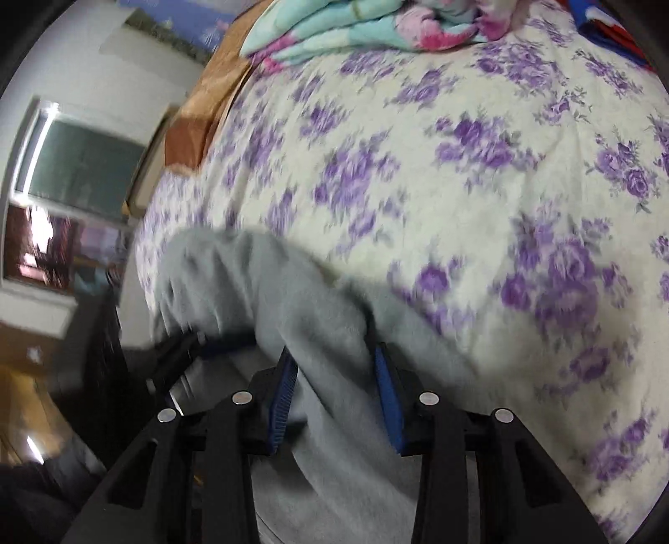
Camera-to-pixel 372,315 range? Answer: 14.5 centimetres.
Which is at less depth: pixel 305,278 or pixel 369,484? Answer: Pixel 369,484.
Less than 14 centimetres from the camera: is that where pixel 275,186 is? Answer: No.
What is the true 3D distance from pixel 305,278 to pixel 275,186? Answer: 13.6 centimetres.
depth from camera for pixel 300,444 Answer: 13.2 centimetres.
What is the distance between the camera and pixel 468,282? Answer: 12.6 centimetres.
Could you estimate how far pixel 371,325 is from the camera? Answer: 14.4 centimetres.
How far does pixel 371,325 sit from pixel 369,484? Answer: 9.1 centimetres.
